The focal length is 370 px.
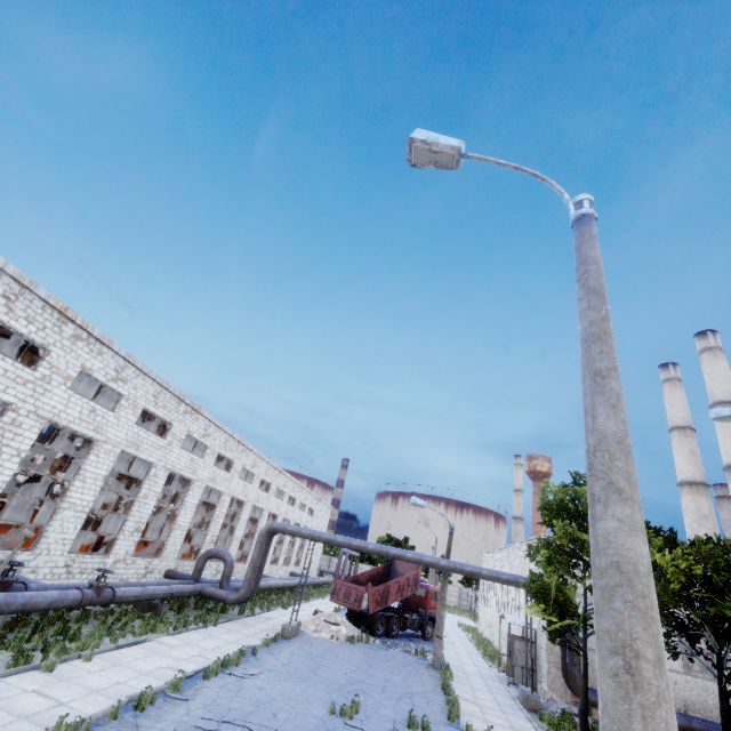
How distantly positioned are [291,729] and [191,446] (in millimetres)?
32514

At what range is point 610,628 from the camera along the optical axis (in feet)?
8.25

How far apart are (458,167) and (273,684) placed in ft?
54.5

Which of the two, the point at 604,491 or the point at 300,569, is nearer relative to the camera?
the point at 604,491

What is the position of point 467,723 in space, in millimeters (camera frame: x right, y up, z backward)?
(3557, -12460, -12719)

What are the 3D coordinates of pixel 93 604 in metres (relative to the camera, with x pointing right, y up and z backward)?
(-10.51, -9.23, -14.10)

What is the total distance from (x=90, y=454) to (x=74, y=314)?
6931 mm

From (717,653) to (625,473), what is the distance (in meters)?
18.9

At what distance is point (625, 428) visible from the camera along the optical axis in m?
3.12

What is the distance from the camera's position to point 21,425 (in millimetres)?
14930

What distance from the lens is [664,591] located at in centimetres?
1363

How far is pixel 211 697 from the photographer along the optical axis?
1081cm

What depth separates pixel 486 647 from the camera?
30.4 meters

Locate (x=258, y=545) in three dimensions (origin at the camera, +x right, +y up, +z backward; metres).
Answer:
(-6.34, -10.67, -21.69)

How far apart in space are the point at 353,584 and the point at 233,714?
54.0ft

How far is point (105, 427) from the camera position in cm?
1873

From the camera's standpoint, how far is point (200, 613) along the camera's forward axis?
1902 cm

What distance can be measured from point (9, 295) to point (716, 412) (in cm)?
2439

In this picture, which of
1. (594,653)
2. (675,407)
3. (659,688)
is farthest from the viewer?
(675,407)

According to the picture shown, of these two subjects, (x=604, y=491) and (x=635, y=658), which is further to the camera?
(x=604, y=491)

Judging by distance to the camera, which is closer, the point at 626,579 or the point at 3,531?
the point at 626,579

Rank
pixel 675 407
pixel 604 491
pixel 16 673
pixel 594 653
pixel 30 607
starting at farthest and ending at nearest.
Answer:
pixel 675 407
pixel 594 653
pixel 30 607
pixel 16 673
pixel 604 491

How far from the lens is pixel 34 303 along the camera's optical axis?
48.9 feet
